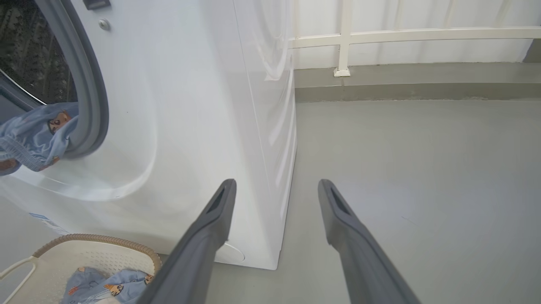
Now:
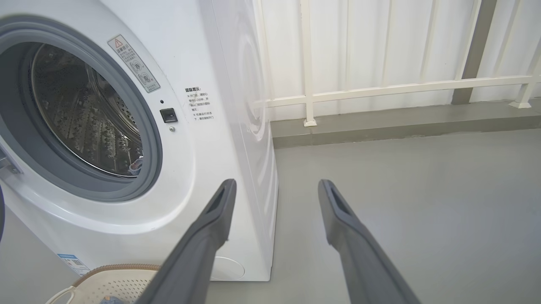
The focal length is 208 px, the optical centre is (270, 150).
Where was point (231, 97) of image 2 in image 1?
out of view
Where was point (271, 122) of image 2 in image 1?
[294, 70]
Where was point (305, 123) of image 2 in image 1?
[335, 72]
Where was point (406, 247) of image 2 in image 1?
[465, 244]
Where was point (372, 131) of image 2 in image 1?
[421, 87]
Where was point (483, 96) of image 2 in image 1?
out of view
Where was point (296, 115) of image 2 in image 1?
[325, 63]
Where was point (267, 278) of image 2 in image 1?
[273, 267]
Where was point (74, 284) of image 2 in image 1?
[35, 254]
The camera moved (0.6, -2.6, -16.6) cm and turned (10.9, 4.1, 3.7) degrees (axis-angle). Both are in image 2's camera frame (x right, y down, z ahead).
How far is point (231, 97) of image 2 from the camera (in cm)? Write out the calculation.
Same point in image 1: out of view, so can't triangulate
Estimated depth ≈ 32.0 cm
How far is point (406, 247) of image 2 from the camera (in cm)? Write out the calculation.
Same point in image 1: (465, 244)
Lens distortion: too large to triangulate
Estimated depth ≈ 54.4 cm
